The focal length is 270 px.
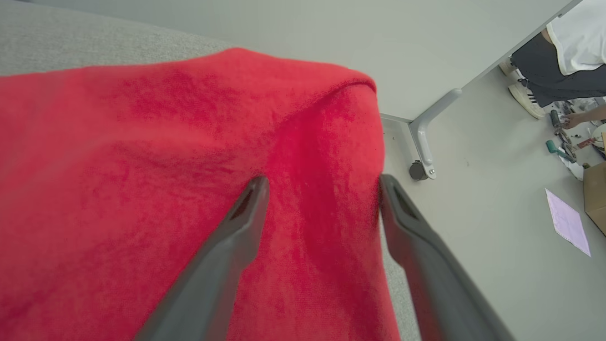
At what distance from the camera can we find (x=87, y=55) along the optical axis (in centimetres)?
20.2

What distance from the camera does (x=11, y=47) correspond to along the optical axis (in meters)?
0.180

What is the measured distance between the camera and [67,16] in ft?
0.708

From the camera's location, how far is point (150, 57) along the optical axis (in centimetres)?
22.5

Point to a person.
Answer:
[595,46]

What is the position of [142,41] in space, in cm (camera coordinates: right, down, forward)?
(-13.8, -11.1, 23.3)

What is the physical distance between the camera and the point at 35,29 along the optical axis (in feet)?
0.644

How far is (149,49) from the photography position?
0.231 m

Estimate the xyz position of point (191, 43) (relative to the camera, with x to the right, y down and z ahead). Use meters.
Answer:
(-0.107, -0.121, 0.259)

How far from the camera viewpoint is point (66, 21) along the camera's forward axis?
0.212 meters

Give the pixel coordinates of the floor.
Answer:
[484,211]

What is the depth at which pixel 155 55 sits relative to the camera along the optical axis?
0.752 feet
